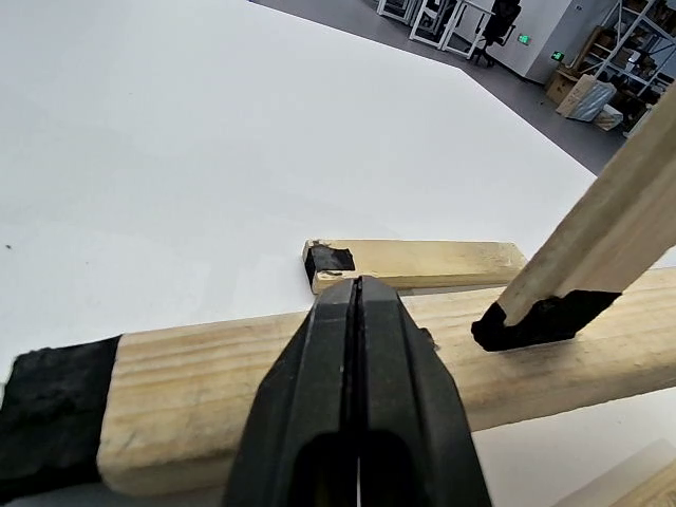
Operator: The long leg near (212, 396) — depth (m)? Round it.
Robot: That's 0.07 metres.
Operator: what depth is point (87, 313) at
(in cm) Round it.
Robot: That's 11 centimetres.
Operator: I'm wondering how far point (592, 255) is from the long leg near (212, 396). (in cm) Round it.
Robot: Best guess: 9 centimetres.
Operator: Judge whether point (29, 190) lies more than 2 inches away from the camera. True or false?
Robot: true
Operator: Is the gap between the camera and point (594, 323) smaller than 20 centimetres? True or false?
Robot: true
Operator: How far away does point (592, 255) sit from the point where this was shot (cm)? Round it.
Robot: About 7 centimetres.
